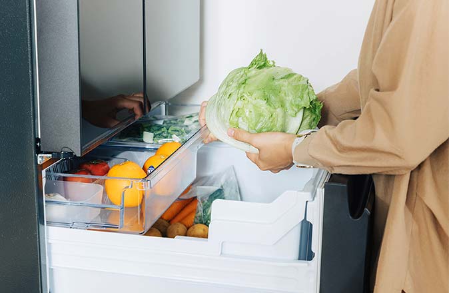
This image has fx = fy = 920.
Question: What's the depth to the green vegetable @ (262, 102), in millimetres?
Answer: 1688 millimetres

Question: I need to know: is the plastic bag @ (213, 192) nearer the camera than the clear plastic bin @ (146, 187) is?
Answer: no

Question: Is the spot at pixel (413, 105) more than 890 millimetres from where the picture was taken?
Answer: yes

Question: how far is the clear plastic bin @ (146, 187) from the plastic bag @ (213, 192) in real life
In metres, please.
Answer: 0.463 metres

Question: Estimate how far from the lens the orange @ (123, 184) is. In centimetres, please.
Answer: 158.9 centimetres

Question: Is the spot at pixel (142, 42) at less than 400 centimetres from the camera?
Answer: yes

